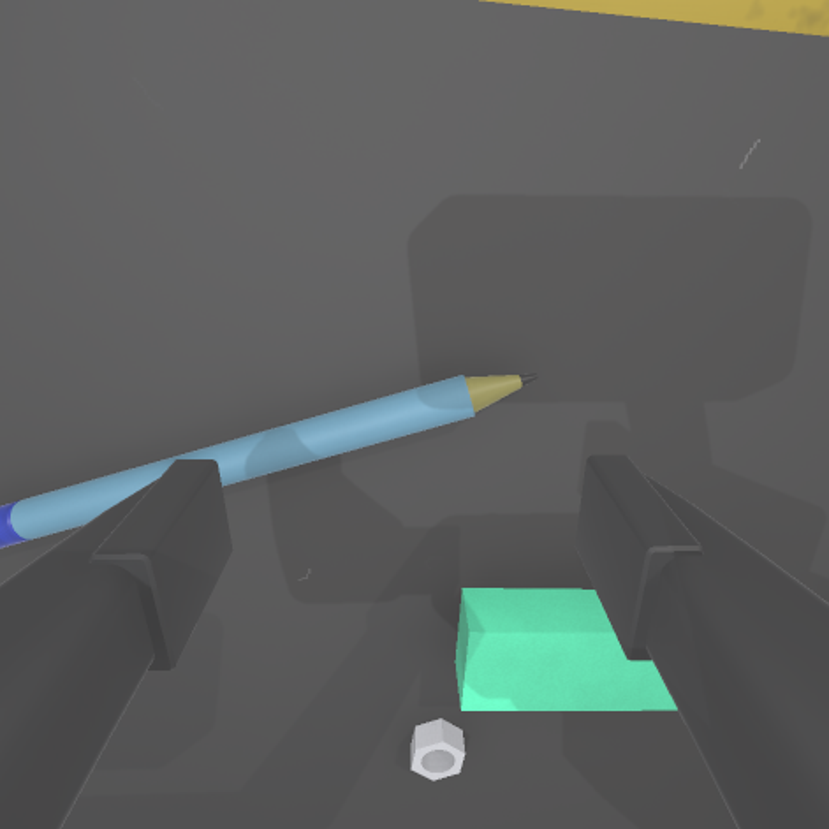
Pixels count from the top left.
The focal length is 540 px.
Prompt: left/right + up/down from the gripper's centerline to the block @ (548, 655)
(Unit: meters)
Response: 0.038 right; 0.061 down

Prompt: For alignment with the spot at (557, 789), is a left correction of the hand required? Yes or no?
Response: no

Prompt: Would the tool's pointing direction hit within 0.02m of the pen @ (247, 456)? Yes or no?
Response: no

